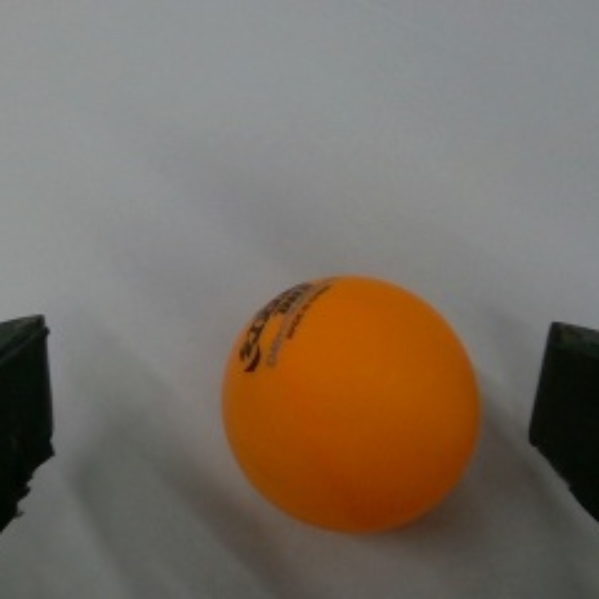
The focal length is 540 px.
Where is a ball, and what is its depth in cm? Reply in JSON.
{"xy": [350, 403], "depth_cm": 7.3}
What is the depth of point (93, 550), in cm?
9.7
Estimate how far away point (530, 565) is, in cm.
9.3
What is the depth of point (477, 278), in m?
0.118
